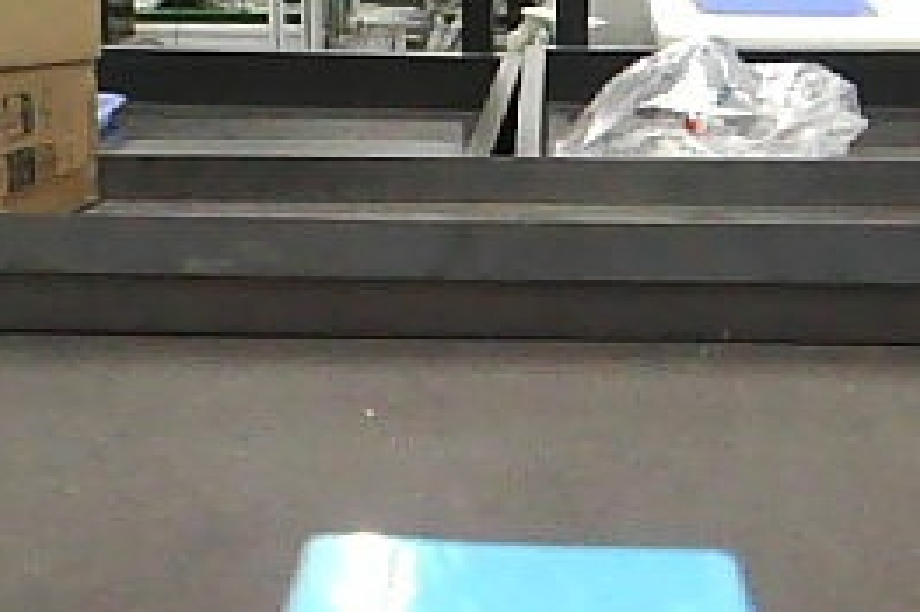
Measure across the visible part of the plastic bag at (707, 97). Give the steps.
Real size ~ 24.7 cm
Edges: (596, 97), (855, 97)
Apparent size = 855 - 596 = 259 px
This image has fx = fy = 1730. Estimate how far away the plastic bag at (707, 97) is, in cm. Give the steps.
Depth = focal length * real size / apparent size = 1730 * 24.7 / 259 = 165.0 cm
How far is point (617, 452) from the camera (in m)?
0.883
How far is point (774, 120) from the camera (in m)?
1.594
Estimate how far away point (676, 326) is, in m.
1.026
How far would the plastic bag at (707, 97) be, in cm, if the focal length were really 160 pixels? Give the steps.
Depth = focal length * real size / apparent size = 160 * 24.7 / 259 = 15.3 cm
